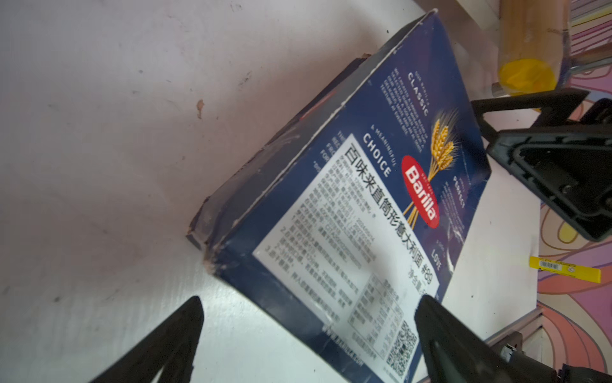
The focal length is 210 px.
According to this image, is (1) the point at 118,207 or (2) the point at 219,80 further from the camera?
(2) the point at 219,80

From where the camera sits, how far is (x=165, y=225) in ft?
0.40

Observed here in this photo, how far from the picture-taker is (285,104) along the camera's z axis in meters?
0.16

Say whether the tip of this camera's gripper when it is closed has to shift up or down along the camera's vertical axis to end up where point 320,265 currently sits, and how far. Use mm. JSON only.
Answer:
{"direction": "up", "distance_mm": 21}

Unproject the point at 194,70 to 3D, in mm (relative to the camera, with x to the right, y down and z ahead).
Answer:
(-68, -66, 128)

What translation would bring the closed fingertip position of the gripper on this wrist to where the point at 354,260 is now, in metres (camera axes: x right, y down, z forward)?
(0.022, -0.019, 0.005)

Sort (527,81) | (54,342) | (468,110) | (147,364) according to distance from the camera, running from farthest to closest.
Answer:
(527,81) → (468,110) → (54,342) → (147,364)

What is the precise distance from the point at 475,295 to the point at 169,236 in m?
0.43

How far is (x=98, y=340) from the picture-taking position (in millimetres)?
108

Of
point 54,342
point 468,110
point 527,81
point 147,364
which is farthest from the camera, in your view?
point 527,81

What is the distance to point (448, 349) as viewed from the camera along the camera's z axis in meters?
0.07

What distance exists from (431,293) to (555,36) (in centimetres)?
25.0

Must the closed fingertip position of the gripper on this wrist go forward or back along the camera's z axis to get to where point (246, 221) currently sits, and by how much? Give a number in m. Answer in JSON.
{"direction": "back", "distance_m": 0.022}

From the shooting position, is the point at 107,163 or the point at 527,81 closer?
the point at 107,163

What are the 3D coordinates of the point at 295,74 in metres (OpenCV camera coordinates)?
(-0.010, -0.081, 0.164)

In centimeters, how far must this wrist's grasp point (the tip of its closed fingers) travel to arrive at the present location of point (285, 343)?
9.3

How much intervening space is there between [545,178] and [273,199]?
0.579 ft

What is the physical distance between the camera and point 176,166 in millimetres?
124

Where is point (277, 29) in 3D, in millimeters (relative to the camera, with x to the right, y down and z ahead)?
(-23, -107, 156)

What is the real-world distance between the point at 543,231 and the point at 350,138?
0.77m

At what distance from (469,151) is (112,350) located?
0.26 meters

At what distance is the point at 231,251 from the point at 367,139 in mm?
77

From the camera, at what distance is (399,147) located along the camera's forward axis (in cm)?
12.0

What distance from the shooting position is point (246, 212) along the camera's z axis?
0.07m

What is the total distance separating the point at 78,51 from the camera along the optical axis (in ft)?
0.34

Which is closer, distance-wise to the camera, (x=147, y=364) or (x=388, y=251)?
(x=147, y=364)

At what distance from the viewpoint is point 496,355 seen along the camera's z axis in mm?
63
